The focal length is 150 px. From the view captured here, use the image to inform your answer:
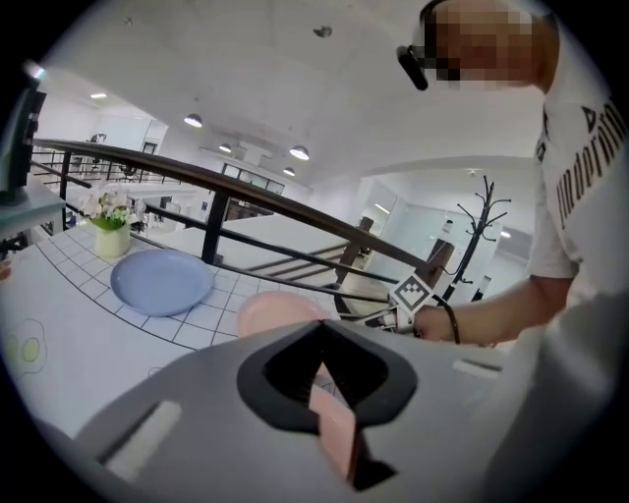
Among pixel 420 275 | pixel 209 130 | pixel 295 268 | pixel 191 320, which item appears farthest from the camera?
pixel 209 130

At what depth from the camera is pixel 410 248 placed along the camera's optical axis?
132.08 inches

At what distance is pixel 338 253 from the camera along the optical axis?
8.271 feet

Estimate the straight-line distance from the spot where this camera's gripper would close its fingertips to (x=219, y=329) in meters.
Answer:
0.27

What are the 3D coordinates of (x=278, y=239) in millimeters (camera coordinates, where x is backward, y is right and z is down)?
(-2100, -566, -155)

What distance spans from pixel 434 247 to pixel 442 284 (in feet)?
6.78

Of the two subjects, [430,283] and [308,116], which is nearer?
[430,283]

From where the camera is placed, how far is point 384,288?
3.50 metres

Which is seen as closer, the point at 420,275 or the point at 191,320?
the point at 191,320

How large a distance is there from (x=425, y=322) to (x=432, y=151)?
6.658ft

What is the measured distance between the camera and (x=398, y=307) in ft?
0.82

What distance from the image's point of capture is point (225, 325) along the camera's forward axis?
261 mm

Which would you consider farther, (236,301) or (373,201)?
(373,201)

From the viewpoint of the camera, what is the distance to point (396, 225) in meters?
3.82

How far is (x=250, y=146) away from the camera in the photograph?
4916mm

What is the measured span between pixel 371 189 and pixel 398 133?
1460mm

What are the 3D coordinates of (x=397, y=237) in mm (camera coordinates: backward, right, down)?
(-3787, 2213, -350)

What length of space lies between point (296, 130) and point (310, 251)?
156.78 inches

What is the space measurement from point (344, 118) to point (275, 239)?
10.888 ft

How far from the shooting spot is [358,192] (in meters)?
3.20

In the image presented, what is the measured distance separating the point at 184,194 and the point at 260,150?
11.870 ft

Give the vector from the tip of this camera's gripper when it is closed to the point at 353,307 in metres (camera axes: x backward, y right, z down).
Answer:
(-2.005, 0.532, 0.813)

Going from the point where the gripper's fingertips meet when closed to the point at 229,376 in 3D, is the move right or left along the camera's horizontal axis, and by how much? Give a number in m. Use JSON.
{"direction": "left", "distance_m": 0.043}

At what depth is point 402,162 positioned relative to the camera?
1.72m

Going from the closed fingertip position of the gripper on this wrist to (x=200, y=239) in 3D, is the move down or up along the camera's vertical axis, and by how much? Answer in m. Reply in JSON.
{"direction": "up", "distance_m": 0.207}

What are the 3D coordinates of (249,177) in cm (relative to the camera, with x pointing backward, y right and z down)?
(-591.0, -307.9, -327.6)

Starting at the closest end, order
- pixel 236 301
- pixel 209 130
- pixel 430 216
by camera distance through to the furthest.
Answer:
pixel 236 301
pixel 430 216
pixel 209 130
